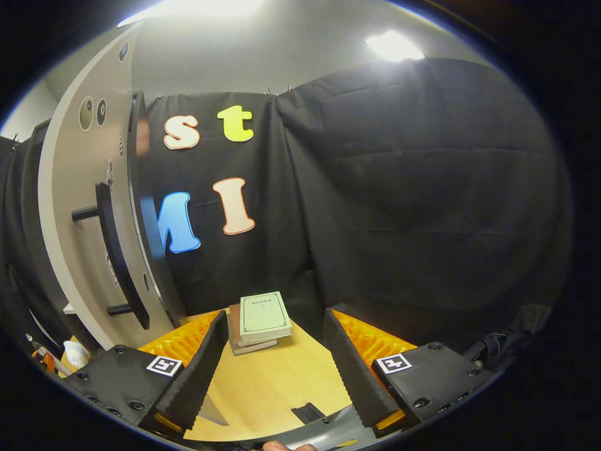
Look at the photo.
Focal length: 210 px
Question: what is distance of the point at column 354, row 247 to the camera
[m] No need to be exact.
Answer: 0.84 m

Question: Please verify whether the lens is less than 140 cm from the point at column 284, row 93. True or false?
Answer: True

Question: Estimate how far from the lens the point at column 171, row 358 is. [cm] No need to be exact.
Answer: 6 cm

